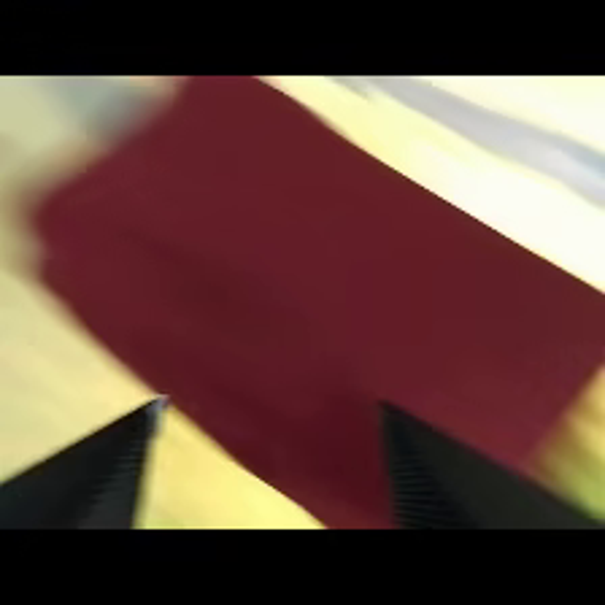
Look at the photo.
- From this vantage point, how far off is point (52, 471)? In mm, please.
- 142 mm
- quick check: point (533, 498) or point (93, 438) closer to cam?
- point (533, 498)
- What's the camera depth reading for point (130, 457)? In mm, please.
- 171 mm
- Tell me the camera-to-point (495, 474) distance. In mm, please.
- 144 mm
